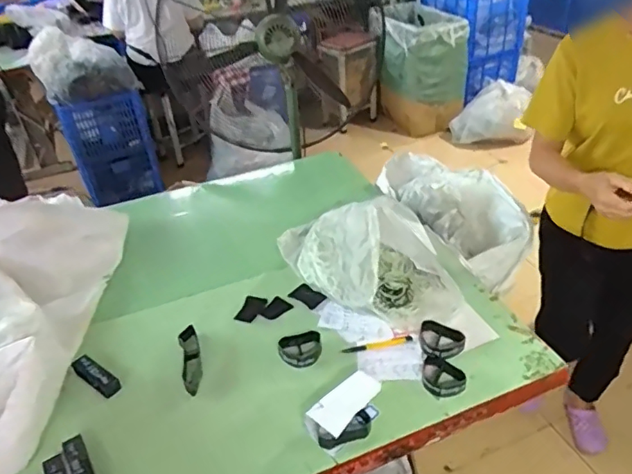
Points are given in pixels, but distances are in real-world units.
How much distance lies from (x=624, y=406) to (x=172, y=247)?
1594 millimetres

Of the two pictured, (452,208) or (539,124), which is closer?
(539,124)

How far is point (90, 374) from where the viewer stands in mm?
1030

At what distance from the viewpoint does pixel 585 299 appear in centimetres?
133.6

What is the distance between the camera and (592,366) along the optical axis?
1.58m

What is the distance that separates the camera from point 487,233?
1.54m

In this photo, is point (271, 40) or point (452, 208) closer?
point (452, 208)

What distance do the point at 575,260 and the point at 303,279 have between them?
681mm

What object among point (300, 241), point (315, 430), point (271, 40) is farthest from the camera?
point (271, 40)

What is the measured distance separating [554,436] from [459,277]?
2.719 ft

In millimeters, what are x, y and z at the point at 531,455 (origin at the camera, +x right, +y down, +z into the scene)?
(672, 680, 1627)

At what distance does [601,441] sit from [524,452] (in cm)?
23.0

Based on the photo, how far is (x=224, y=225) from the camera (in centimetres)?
178.0

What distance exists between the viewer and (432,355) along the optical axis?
1.02 meters

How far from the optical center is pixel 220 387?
40.36 inches

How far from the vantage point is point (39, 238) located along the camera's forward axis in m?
1.34

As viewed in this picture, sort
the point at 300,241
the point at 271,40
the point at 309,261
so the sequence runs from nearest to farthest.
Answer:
the point at 309,261, the point at 300,241, the point at 271,40

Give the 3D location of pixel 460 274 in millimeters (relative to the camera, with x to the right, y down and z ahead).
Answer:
(327, 84, 1185)

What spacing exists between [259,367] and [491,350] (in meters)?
0.46

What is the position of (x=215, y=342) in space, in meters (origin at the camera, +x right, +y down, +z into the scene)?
(-0.214, 0.225, 1.126)

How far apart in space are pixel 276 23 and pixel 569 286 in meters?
1.14

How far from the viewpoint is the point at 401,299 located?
3.770ft
